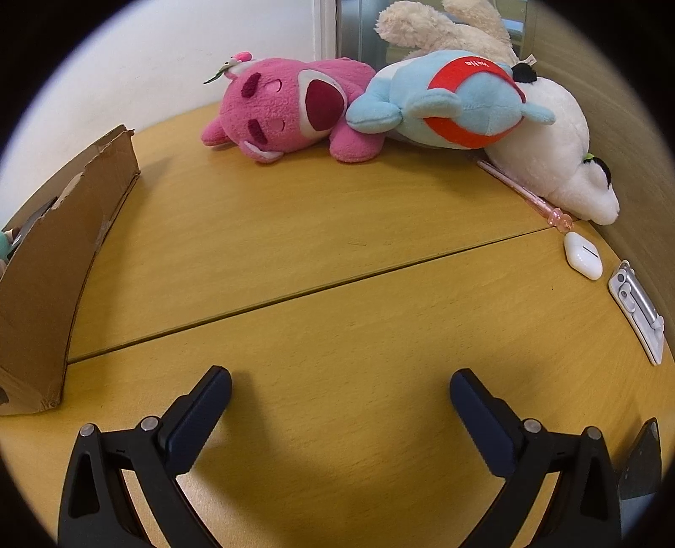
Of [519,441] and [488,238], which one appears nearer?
[519,441]

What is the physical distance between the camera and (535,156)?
0.566 feet

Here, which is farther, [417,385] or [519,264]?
[519,264]

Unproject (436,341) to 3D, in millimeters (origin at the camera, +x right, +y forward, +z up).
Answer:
(51, 126, -25)

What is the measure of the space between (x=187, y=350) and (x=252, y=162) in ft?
0.688

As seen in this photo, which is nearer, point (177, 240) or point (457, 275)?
point (457, 275)

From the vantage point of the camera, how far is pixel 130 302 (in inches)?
5.47

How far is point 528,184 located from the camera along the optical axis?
0.210 meters

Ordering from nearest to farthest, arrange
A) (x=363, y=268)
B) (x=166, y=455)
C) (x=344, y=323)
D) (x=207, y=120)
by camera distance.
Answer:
(x=166, y=455), (x=344, y=323), (x=363, y=268), (x=207, y=120)

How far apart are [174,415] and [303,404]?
0.057m

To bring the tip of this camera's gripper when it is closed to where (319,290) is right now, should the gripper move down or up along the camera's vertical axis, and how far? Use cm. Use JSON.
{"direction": "up", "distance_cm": 3.8}

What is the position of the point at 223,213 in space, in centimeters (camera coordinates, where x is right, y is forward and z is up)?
(-9.4, 19.0, 6.4)

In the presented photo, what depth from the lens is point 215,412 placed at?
0.287 ft

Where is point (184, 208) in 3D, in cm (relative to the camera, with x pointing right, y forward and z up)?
(-14.0, 19.8, 7.6)

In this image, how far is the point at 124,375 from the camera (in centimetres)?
10.9

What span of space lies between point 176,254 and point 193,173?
14.0cm

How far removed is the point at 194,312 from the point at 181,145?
0.352 metres

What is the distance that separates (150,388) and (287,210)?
0.154m

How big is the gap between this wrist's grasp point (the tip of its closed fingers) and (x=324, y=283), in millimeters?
47

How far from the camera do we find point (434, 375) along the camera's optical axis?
4.54 inches

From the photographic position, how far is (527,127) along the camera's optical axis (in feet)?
0.498

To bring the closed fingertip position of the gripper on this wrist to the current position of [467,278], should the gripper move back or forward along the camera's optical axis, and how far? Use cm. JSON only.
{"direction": "forward", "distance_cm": 2.1}

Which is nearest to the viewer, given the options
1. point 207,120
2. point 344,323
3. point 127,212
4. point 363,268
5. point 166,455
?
point 166,455

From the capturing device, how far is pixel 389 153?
0.830ft

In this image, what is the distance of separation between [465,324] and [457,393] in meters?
0.045

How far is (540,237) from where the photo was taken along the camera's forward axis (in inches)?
7.01

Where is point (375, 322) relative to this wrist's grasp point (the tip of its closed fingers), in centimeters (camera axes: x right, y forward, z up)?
(1.8, 0.3, 2.1)
